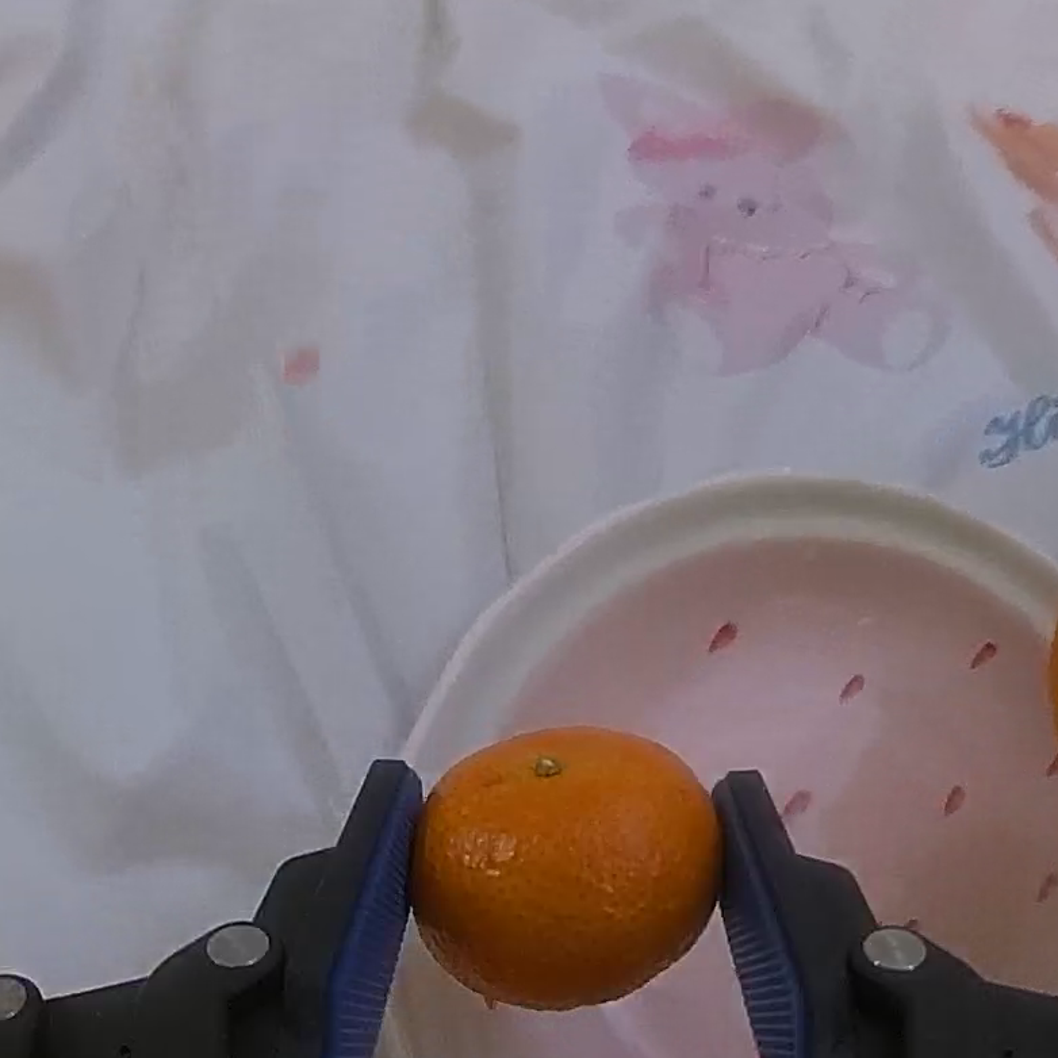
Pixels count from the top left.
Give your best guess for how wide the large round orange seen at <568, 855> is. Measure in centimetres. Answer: ~3.8 centimetres.
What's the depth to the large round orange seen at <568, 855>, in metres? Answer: ~0.095 metres.
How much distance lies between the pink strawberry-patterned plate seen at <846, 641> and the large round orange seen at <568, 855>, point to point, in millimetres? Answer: ~129 millimetres.
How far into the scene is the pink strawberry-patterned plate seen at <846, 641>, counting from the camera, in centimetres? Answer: ~20.2 centimetres.
